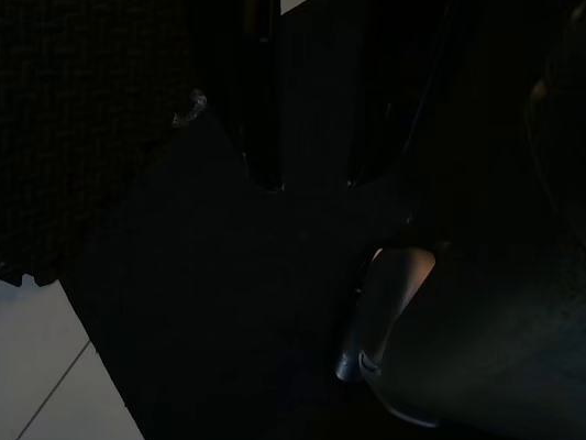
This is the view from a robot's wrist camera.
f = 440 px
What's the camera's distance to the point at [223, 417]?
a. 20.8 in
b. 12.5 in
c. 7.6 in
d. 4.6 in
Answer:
a.
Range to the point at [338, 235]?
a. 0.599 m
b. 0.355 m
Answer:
a.
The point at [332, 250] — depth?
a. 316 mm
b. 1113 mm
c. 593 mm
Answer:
c.
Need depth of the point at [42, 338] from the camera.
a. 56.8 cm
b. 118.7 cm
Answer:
a.
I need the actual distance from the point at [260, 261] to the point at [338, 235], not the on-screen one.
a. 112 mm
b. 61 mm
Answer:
a.
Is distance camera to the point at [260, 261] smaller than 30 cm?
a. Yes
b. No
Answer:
b.
